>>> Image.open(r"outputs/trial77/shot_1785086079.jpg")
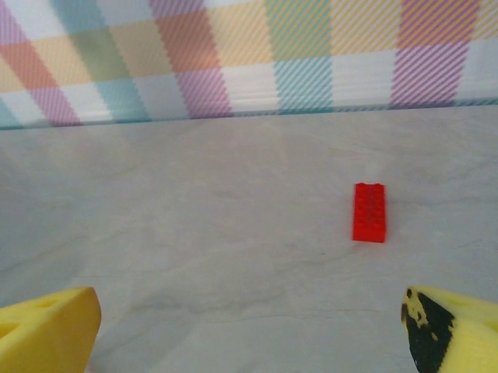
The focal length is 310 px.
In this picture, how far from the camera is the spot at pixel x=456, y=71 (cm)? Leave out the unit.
42.7
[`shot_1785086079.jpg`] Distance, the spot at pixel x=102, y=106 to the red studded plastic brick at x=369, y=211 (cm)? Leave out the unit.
55.1
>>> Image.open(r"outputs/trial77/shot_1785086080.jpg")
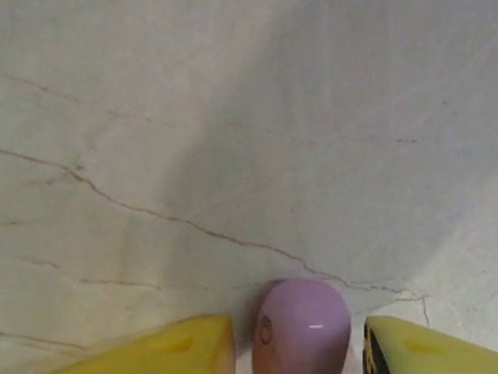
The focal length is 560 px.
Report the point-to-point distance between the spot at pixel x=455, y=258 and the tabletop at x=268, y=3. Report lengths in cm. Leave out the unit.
7.1
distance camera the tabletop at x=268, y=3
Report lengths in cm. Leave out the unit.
7.4
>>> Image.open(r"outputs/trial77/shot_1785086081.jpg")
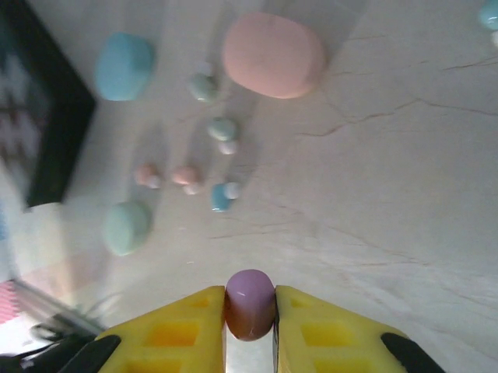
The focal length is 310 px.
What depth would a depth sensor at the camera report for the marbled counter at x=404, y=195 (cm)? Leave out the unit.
16.3
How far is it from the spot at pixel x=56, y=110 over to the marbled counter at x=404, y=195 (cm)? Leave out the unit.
30.3
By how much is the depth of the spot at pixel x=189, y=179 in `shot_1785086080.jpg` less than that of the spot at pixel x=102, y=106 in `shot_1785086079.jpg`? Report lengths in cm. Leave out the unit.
53.5
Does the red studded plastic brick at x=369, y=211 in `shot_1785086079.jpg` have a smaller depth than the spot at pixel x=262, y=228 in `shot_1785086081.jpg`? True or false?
false
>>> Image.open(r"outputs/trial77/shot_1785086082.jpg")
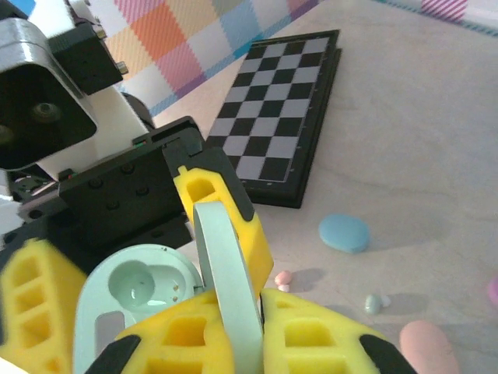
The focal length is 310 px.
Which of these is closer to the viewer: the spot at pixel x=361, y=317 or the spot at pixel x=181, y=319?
spot at pixel x=181, y=319
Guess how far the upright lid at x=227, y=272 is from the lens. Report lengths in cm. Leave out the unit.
7.0
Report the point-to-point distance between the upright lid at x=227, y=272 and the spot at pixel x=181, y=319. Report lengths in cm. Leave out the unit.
1.5
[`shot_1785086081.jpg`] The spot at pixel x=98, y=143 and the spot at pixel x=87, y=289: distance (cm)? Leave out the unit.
21.9
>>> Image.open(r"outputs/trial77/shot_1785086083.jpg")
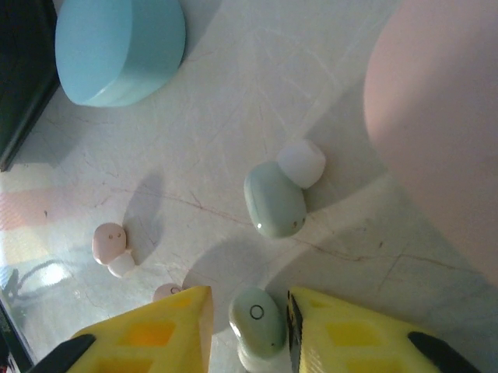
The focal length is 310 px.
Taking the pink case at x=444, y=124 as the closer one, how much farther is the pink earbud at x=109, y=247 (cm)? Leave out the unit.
8.2
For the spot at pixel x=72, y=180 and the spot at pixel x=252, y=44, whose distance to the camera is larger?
spot at pixel x=72, y=180
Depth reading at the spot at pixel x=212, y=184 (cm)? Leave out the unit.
11.1
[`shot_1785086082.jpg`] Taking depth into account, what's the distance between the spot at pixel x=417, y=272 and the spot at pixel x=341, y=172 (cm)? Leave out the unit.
16.4
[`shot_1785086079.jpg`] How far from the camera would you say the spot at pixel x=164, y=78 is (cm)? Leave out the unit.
54.1
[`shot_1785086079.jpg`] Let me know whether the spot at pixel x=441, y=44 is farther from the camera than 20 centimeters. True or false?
true
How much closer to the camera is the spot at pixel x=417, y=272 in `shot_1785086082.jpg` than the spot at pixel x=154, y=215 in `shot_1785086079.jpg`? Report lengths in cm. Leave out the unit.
5.8
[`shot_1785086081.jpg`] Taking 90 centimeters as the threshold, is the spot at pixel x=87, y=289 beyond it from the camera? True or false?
false
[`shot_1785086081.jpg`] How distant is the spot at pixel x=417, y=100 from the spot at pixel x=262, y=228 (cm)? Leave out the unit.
12.6
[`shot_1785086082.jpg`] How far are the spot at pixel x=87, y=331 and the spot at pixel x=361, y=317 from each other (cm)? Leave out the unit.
31.5
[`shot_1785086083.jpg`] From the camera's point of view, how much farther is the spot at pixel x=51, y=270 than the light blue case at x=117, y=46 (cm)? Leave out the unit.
14.1
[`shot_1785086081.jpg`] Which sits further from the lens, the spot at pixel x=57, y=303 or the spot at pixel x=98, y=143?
spot at pixel x=57, y=303
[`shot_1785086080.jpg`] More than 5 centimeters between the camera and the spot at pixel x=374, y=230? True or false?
true
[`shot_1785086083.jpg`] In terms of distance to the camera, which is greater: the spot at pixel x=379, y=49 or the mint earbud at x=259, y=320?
mint earbud at x=259, y=320
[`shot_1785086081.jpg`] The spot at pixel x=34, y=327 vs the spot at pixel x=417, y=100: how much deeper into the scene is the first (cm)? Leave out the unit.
39.6
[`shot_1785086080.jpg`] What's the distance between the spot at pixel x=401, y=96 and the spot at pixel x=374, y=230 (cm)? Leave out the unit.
2.5
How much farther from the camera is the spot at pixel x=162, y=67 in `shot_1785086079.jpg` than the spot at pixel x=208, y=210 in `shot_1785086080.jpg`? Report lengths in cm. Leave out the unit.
44.2
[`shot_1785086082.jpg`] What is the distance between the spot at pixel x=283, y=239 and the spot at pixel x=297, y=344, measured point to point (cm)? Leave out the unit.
35.0
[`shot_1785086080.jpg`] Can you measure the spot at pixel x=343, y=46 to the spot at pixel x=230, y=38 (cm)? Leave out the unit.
1.9
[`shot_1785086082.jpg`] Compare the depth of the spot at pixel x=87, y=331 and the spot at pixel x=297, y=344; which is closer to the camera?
spot at pixel x=297, y=344
